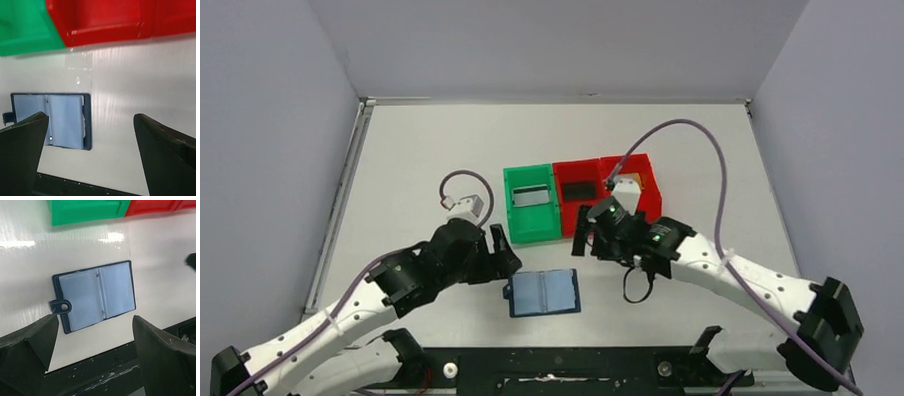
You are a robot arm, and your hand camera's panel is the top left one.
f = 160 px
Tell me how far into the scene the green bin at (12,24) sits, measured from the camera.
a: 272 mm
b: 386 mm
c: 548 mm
a

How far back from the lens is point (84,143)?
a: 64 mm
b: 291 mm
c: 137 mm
b

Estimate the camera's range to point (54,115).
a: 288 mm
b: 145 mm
a

